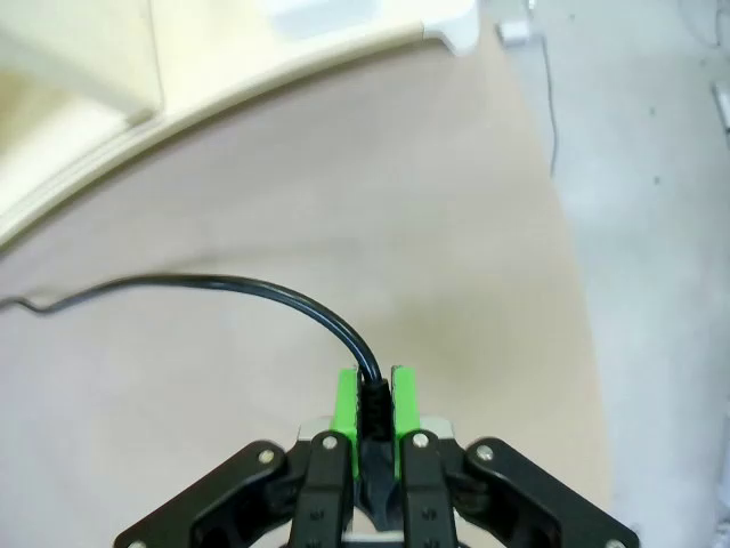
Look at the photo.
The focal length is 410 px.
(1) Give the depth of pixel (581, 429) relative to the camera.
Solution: Estimated at 275 millimetres.
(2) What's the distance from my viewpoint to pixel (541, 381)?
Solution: 275 millimetres, roughly.
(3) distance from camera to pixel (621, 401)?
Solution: The camera is 1159 millimetres from pixel (621, 401).
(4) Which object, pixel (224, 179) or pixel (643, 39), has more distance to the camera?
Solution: Pixel (643, 39), by depth.
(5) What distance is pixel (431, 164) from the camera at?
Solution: Estimated at 267 millimetres.
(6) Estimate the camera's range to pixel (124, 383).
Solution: Maybe 295 millimetres.
